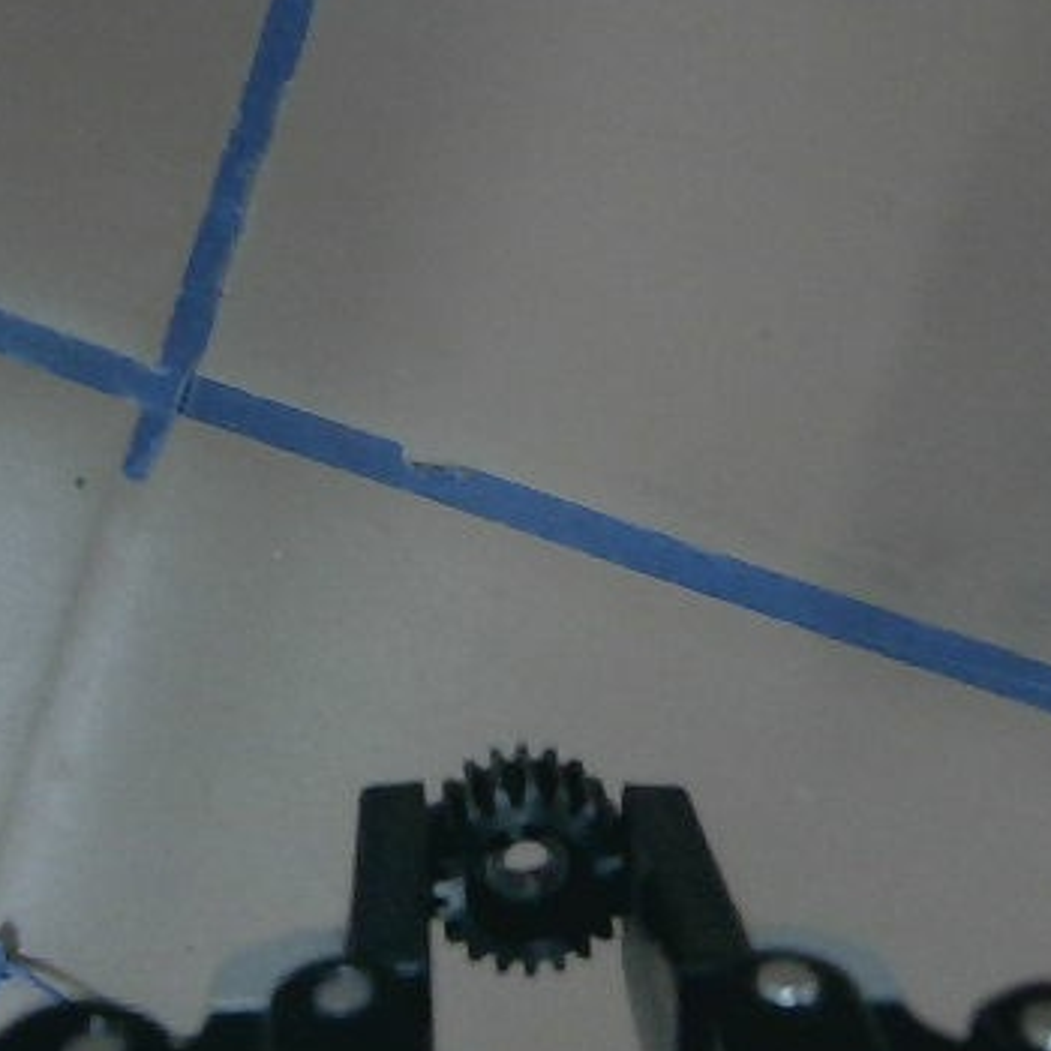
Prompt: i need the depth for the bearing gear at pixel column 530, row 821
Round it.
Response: Roughly 6 in.

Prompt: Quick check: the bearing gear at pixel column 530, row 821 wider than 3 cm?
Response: No.

